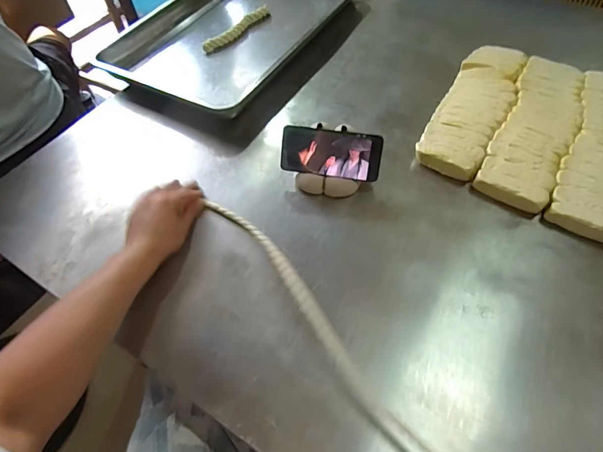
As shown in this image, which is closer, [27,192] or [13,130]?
[27,192]

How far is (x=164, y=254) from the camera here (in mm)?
581

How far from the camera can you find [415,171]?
26.57 inches

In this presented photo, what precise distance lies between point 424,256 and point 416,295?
6.1 centimetres

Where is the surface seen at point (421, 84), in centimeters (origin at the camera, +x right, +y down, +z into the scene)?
(25.2, -29.8, 79.8)

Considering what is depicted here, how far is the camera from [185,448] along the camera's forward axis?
54.5 centimetres

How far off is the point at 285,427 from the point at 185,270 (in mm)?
260

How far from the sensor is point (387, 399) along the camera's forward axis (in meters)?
0.476

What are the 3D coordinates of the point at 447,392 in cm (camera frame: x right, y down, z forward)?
(17.3, 19.5, 47.2)

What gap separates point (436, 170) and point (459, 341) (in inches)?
11.34

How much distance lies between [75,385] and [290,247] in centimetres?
31.8

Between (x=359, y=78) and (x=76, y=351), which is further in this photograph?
(x=359, y=78)

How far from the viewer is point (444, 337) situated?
510mm

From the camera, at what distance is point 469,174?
0.629 meters

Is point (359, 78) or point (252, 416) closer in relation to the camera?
point (252, 416)

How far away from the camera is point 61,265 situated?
2.070 feet

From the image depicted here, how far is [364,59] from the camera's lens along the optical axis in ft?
2.855

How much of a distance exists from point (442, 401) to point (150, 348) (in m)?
0.377

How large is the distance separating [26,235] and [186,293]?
39.3 cm

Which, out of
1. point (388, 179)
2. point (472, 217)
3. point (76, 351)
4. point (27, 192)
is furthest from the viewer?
point (27, 192)

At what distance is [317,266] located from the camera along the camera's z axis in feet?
1.912

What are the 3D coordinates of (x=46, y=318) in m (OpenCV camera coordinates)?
(-0.286, 0.102, 0.445)

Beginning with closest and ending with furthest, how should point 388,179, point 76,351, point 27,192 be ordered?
point 76,351, point 388,179, point 27,192
